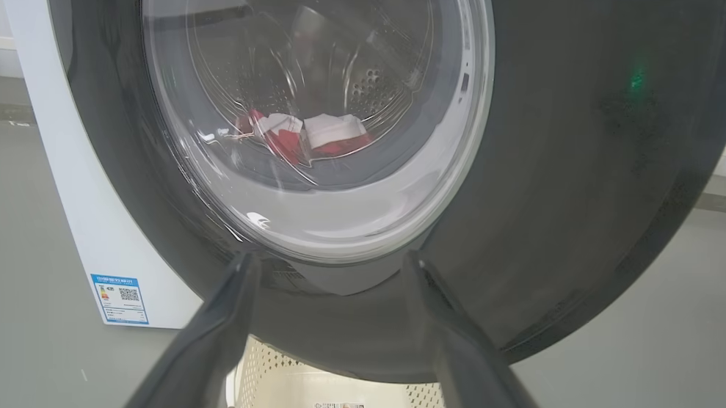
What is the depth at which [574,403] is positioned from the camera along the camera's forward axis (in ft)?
2.096

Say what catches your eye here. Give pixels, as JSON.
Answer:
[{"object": "clothes", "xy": [334, 131]}, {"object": "door", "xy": [594, 130]}]

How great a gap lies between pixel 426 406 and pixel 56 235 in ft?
2.689

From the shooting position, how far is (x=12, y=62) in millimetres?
1002

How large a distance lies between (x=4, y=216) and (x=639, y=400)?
1.358 m

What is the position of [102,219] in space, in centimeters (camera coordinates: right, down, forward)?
(-34.6, 2.2, 44.2)

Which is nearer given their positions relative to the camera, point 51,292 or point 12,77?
point 51,292

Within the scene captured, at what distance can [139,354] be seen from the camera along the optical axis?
558 mm

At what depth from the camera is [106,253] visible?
475 mm

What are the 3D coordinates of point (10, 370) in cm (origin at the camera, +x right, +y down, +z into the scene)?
(-54.4, 26.0, 48.5)

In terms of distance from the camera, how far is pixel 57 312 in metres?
0.580

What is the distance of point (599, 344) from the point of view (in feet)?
2.513

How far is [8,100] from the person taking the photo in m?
0.958

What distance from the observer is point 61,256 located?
67.0 centimetres

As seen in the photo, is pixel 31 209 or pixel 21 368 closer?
pixel 21 368

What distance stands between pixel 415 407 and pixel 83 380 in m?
0.514

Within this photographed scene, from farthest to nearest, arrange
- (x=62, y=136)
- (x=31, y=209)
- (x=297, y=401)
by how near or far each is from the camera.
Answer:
(x=31, y=209)
(x=297, y=401)
(x=62, y=136)

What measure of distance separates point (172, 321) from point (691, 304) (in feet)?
3.880
